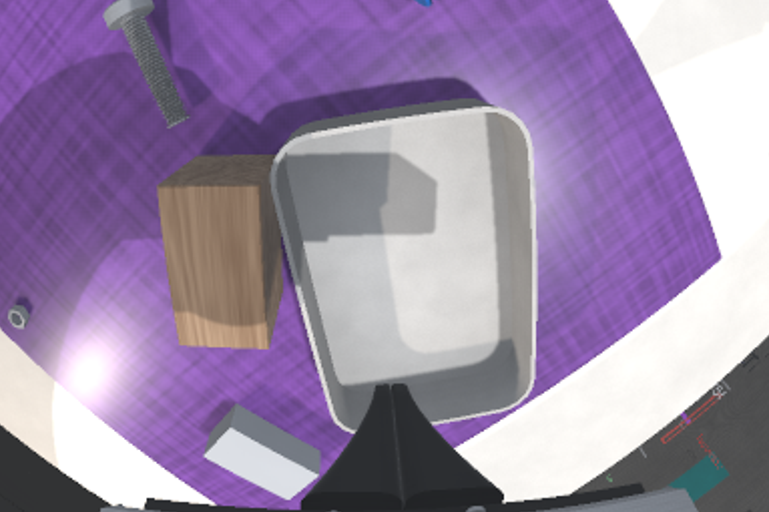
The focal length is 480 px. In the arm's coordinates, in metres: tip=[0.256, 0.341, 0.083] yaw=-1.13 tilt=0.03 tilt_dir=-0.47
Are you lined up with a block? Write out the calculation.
Block: pixel (221, 249)
Spot straight below the gripper: (375, 273)
Offset right in the picture ≈ -0.063 m
Offset up in the picture ≈ 0.036 m
Picture right, in the arm's axes = (cos(yaw), sin(yaw)) = (cos(-1.13), sin(-1.13)) = (0.427, -0.904)
Picture up, in the arm's axes = (-sin(yaw), cos(yaw)) = (0.904, 0.427)
Move = offset right × picture right + offset up × picture up = -0.063 × (0.427, -0.904) + 0.036 × (0.904, 0.427) = (0.006, 0.072) m
Goal = tip + move = (0.256, 0.341) + (0.006, 0.072) = (0.262, 0.413) m
Distance to move = √(0.006² + 0.072²) = 0.072 m
Lined up (within 0.02 m)? 0.072 ≥ 0.02, so no
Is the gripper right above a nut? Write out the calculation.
Nut: pixel (21, 320)
Spot straight below the gripper: (375, 273)
Offset right in the picture ≈ -0.224 m
Offset up in the picture ≈ -0.029 m
Picture right, in the arm's axes = (cos(yaw), sin(yaw)) = (cos(-1.13), sin(-1.13)) = (0.427, -0.904)
Picture up, in the arm's axes = (-sin(yaw), cos(yaw)) = (0.904, 0.427)
Move = offset right × picture right + offset up × picture up = -0.224 × (0.427, -0.904) + (-0.029) × (0.904, 0.427) = (-0.122, 0.190) m
Goal = tip + move = (0.256, 0.341) + (-0.122, 0.190) = (0.134, 0.531) m
Distance to move = √((-0.122)² + 0.190²) = 0.226 m
Lined up (within 0.02 m)? 0.226 ≥ 0.02, so no
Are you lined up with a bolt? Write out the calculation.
Bolt: pixel (145, 51)
Spot straight below the gripper: (375, 273)
Offset right in the picture ≈ -0.101 m
Offset up in the picture ≈ 0.115 m
Picture right, in the arm's axes = (cos(yaw), sin(yaw)) = (cos(-1.13), sin(-1.13)) = (0.427, -0.904)
Picture up, in the arm's axes = (-sin(yaw), cos(yaw)) = (0.904, 0.427)
Move = offset right × picture right + offset up × picture up = -0.101 × (0.427, -0.904) + 0.115 × (0.904, 0.427) = (0.061, 0.140) m
Goal = tip + move = (0.256, 0.341) + (0.061, 0.140) = (0.317, 0.481) m
Distance to move = √(0.061² + 0.140²) = 0.153 m
Lined up (within 0.02 m)? 0.153 ≥ 0.02, so no
